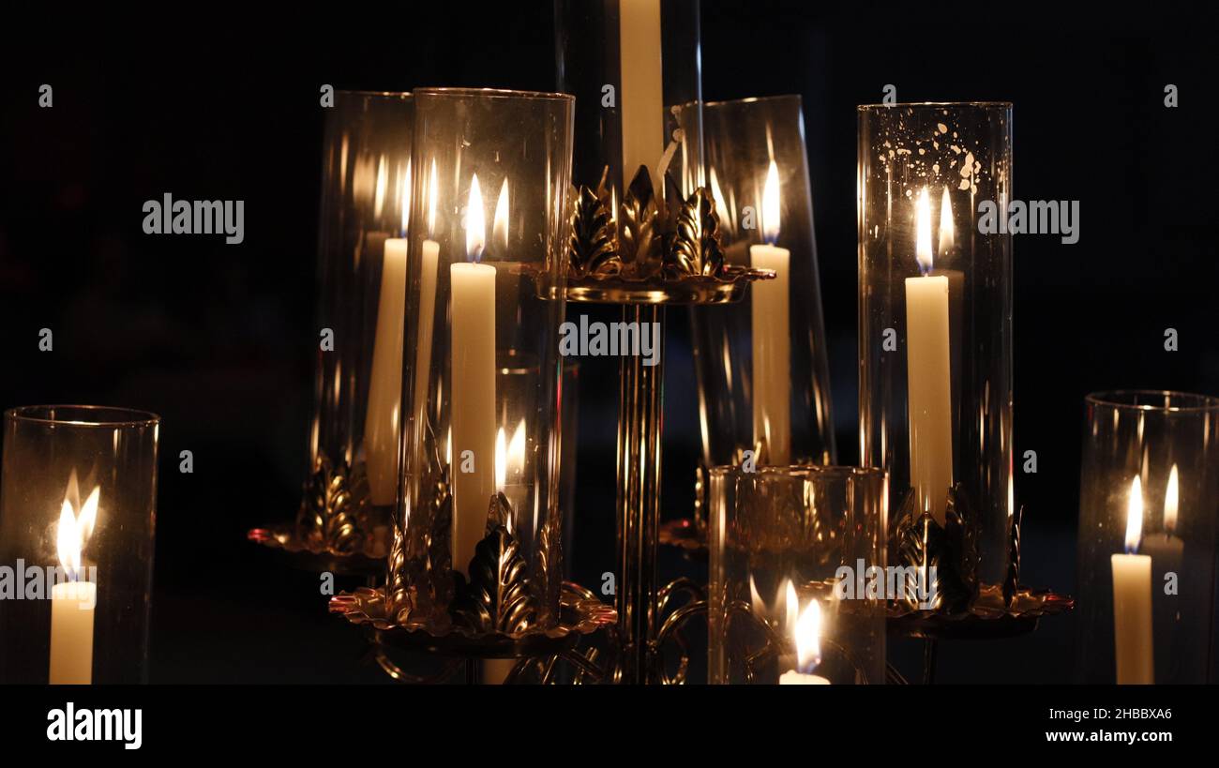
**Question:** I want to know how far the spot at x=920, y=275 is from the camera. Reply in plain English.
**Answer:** 1192 millimetres or so.

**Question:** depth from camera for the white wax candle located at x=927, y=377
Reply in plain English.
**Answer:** 1185 millimetres.

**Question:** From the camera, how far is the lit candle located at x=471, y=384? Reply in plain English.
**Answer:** 1100 millimetres from the camera.

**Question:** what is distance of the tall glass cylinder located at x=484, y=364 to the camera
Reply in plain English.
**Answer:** I'd estimate 1104 millimetres.

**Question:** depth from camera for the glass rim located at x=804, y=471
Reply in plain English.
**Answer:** 1113 millimetres.

